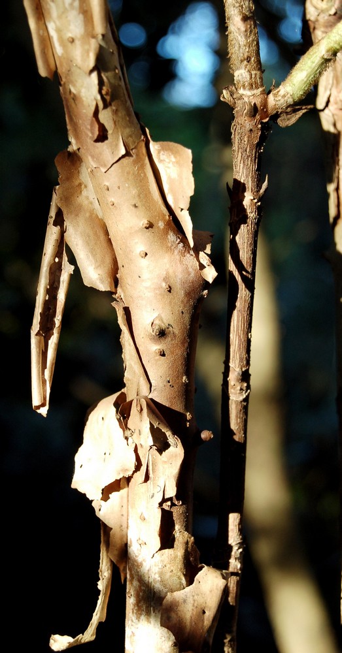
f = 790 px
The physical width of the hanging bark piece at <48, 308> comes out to 1 cm.
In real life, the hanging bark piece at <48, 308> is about 7 cm long.
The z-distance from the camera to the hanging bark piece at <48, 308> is 25 cm.
